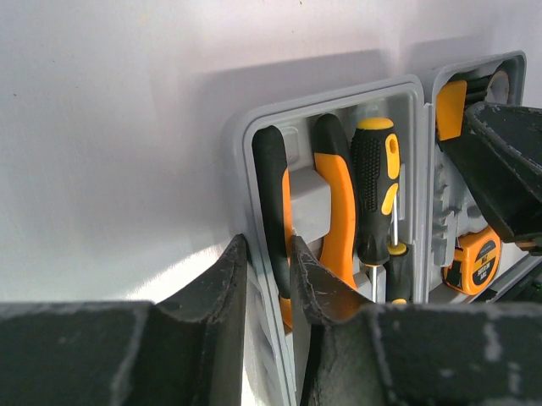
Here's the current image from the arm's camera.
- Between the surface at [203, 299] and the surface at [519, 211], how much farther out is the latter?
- around 5.2 inches
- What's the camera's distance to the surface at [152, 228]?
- around 5.3 inches
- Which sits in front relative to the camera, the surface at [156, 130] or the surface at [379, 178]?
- the surface at [156, 130]
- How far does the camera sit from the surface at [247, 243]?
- around 5.5 inches
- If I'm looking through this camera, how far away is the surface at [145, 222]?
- around 5.2 inches
